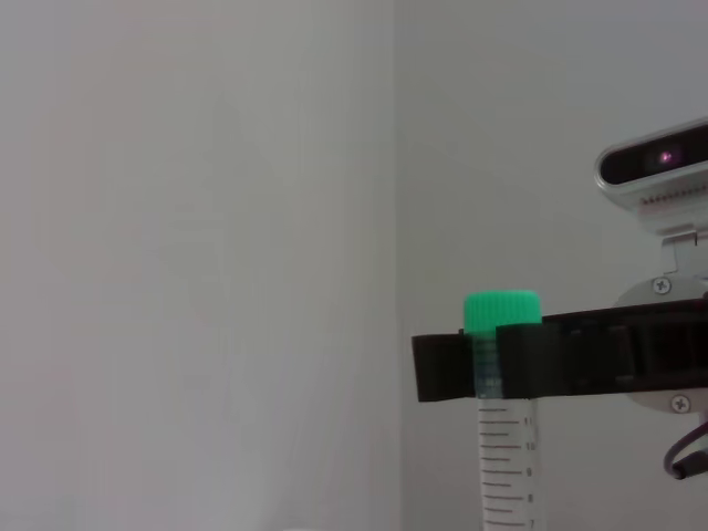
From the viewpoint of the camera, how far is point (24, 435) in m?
0.336

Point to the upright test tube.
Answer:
(505, 422)
